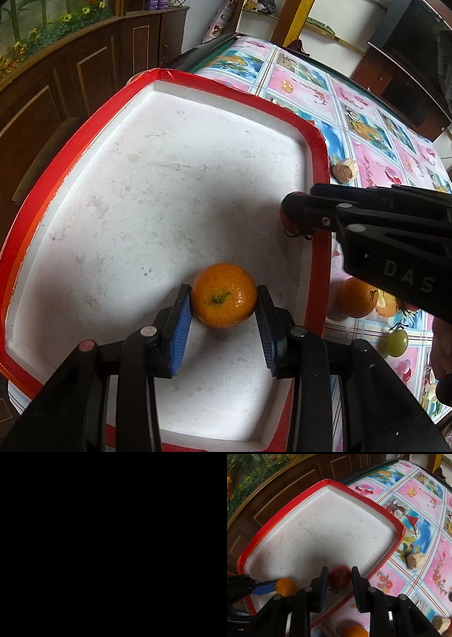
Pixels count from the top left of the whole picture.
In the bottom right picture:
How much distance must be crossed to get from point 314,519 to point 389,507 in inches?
5.98

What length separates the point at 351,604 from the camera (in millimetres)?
128

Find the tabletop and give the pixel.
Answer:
(441, 527)

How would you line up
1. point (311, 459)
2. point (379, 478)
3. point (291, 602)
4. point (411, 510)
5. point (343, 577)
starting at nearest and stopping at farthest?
point (291, 602), point (343, 577), point (411, 510), point (379, 478), point (311, 459)

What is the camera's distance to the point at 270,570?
16.0cm

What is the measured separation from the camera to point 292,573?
153 mm

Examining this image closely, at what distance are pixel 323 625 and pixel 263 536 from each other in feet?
0.674

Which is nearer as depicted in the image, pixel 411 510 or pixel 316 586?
pixel 316 586

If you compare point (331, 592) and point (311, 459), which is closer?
point (331, 592)

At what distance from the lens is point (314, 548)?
0.166 metres

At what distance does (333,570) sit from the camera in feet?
0.399

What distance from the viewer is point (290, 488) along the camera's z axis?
0.688 m

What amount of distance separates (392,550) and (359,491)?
15.7 cm

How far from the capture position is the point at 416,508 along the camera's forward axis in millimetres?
177

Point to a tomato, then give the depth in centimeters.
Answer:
(339, 579), 11.4 centimeters

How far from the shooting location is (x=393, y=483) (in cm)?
21.5

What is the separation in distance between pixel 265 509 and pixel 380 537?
2.771 ft

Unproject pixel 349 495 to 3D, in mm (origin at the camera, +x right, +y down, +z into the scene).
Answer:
(19, -99, 189)

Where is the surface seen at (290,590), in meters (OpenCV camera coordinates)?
(-0.063, 0.057, 0.114)
